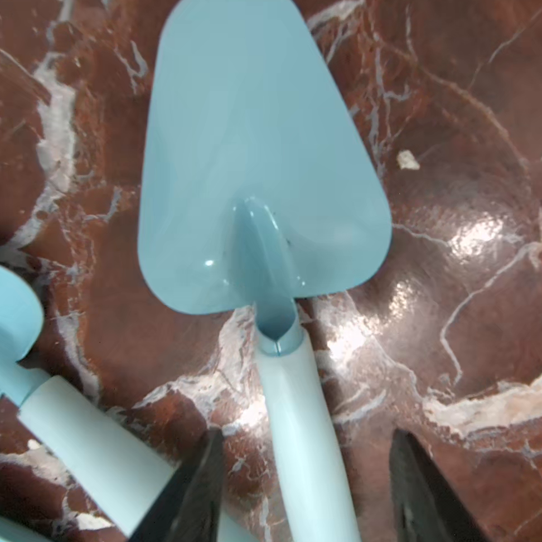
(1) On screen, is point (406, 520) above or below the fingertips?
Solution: In the picture, point (406, 520) is below the fingertips.
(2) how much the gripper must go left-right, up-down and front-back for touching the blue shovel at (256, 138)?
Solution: The fingertips need to go 1.7 cm left, 5.9 cm up and 5.6 cm forward.
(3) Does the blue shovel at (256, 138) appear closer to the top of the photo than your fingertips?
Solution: Yes.
